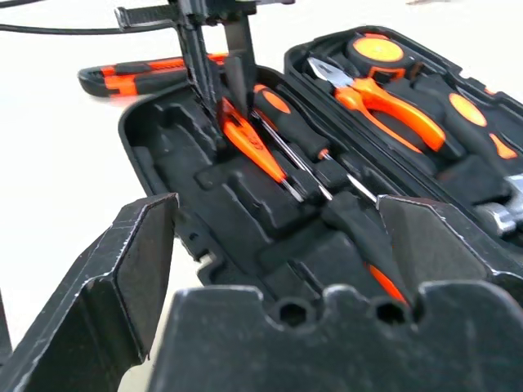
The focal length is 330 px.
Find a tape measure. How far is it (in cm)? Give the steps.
Position in the image: (377, 49)
Opposite edges: (350, 42), (405, 73)
Size in pixels = √((405 − 350)² + (73 − 42)²) = 63 px
Real size ≈ 5.8 cm
Distance from the camera = focal length × real size ÷ size in pixels = 330 × 5.8 ÷ 63 = 30.4 cm
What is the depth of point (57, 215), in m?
0.208
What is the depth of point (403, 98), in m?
0.263
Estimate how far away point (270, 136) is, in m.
0.238
